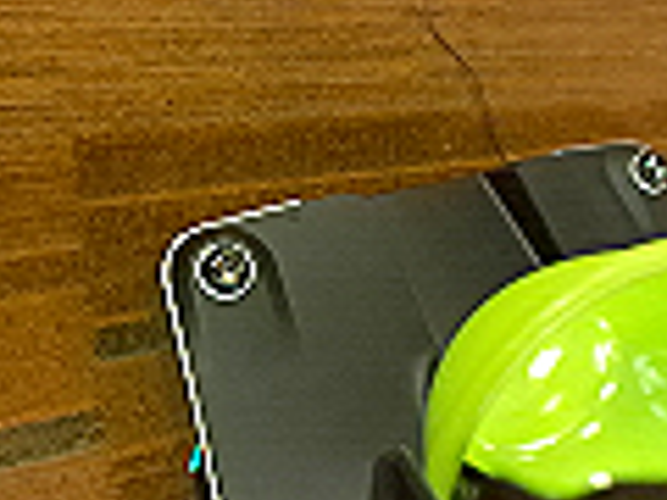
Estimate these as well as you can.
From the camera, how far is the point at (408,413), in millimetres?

465

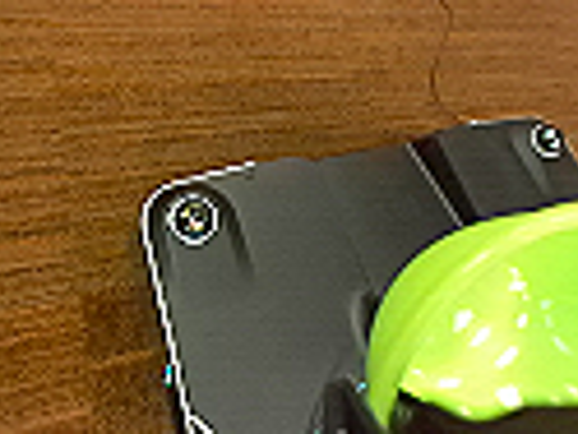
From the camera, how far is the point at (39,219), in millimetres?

628

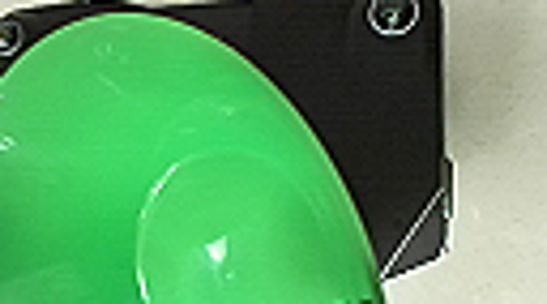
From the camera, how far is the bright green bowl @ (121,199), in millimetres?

182

